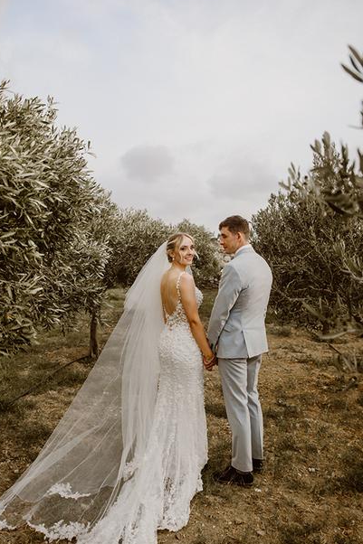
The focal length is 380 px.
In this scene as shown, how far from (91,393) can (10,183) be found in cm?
326

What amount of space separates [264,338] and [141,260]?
9.83 m

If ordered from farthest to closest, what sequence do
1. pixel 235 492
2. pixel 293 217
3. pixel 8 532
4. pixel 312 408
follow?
pixel 293 217 → pixel 312 408 → pixel 235 492 → pixel 8 532

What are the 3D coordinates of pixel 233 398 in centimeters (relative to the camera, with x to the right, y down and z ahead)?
(72, 177, 527)

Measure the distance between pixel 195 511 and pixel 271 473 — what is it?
61.3 inches

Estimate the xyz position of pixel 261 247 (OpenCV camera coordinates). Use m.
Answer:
(2.31, -0.72, 11.06)

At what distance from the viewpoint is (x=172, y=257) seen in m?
5.82

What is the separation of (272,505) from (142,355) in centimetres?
277

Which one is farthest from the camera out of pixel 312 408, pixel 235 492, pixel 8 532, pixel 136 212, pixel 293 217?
pixel 136 212

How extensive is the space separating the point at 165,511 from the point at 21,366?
8396mm

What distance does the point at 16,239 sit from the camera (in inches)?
199

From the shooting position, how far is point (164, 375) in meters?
5.68

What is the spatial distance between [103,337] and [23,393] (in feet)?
19.6

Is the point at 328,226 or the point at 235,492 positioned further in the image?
the point at 328,226

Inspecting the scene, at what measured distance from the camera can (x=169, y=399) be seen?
18.3 feet

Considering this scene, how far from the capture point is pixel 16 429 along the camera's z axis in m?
7.38

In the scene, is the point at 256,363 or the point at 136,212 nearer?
the point at 256,363

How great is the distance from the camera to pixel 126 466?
517cm

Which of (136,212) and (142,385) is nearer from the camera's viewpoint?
(142,385)

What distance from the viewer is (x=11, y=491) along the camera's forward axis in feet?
16.4

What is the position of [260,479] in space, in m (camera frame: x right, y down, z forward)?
(1.20, 3.17, 5.70)

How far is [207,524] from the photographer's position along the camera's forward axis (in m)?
4.70

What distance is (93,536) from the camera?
163 inches
